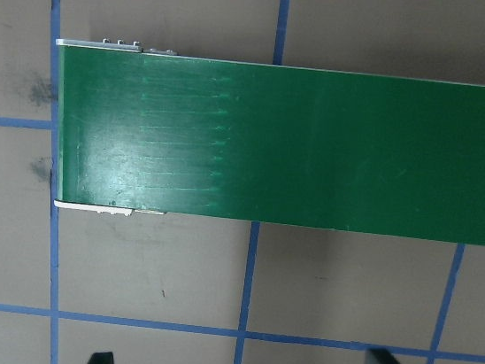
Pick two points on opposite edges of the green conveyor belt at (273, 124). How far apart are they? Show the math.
Physical size ≈ 14.6 cm
Edges: (264, 221), (279, 66)
Size in pixels = √((279 - 264)² + (221 - 66)²) = 156 px
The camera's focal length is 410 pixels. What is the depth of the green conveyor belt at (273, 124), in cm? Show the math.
Depth = focal length · physical size / size in pixels = 410 · 14.6 / 156 = 38.4 cm
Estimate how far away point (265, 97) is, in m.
0.383
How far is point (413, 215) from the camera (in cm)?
40.0
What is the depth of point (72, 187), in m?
0.410
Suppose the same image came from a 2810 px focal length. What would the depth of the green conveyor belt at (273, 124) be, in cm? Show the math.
Depth = focal length · physical size / size in pixels = 2810 · 14.6 / 156 = 263.0 cm
